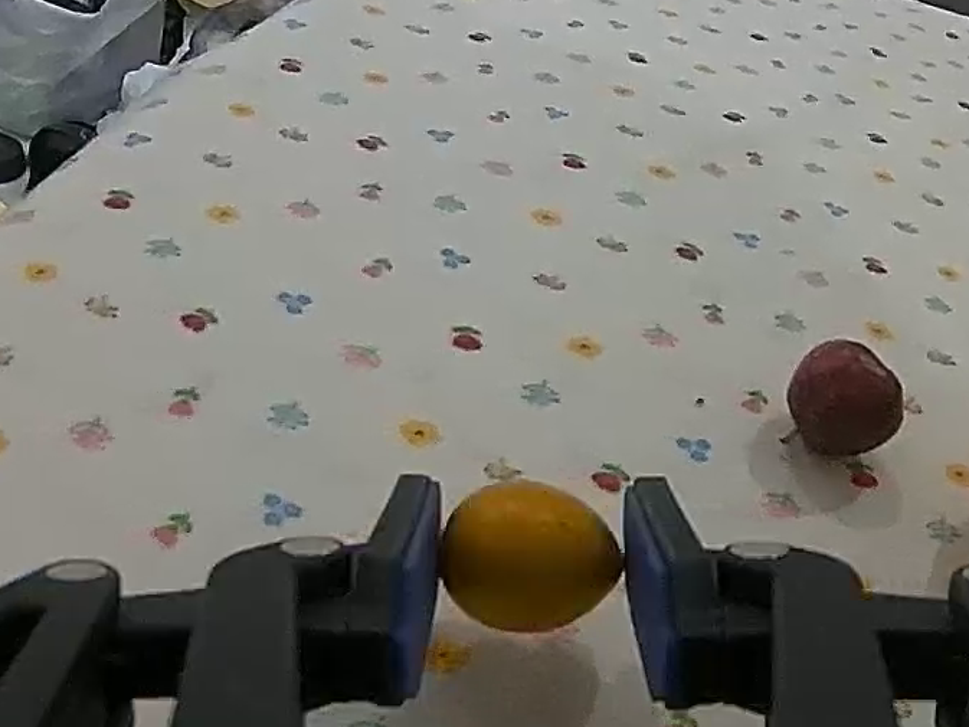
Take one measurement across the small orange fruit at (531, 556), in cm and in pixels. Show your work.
Real span ≈ 2.1 cm
Edges: (522, 633), (541, 482)
Span in the image = sqrt((541 - 522)^2 + (633 - 482)^2) = 152 px
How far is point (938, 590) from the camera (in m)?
0.193
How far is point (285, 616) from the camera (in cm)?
8.8
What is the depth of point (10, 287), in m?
0.208
